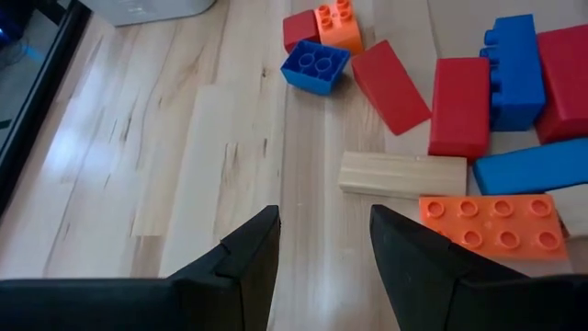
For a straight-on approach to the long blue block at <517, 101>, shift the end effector 11.2 cm right and 3.4 cm up.
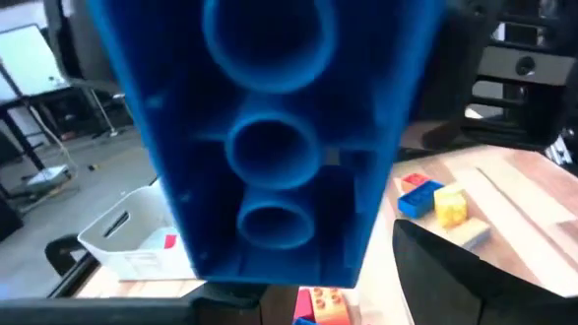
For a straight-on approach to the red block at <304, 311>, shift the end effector 2.3 cm left and 17.4 cm down.
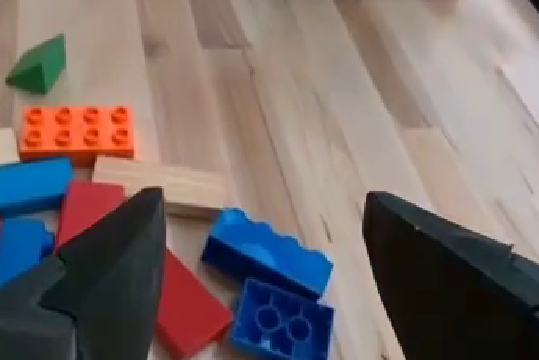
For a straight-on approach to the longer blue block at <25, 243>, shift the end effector 10.3 cm left and 8.0 cm down.
